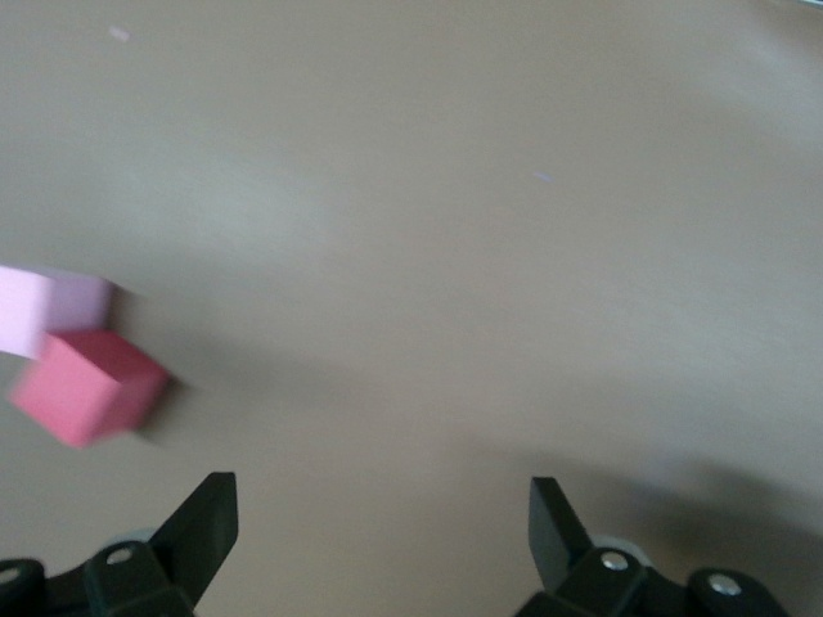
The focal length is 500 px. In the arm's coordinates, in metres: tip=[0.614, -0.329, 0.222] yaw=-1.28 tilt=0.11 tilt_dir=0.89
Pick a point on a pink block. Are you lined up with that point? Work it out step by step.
Pink block: at (93, 386)
Going straight down, the gripper lands at: (422, 394)
Error right in the image ≈ -0.229 m
Error up in the image ≈ 0.017 m
Image right, in the arm's axes = (cos(yaw), sin(yaw)) = (cos(-1.28), sin(-1.28)) = (0.287, -0.958)
Image up, in the arm's axes = (-sin(yaw), cos(yaw)) = (0.958, 0.287)
Move = error right · image right + error up · image up = -0.229 · (0.287, -0.958) + 0.017 · (0.958, 0.287) = (-0.049, 0.224) m
Target = tip + move = (0.614, -0.329) + (-0.049, 0.224) = (0.565, -0.105) m
Distance to move = √((-0.049)² + 0.224²) = 0.229 m
Lined up (within 0.02 m)? 0.229 ≥ 0.02, so no
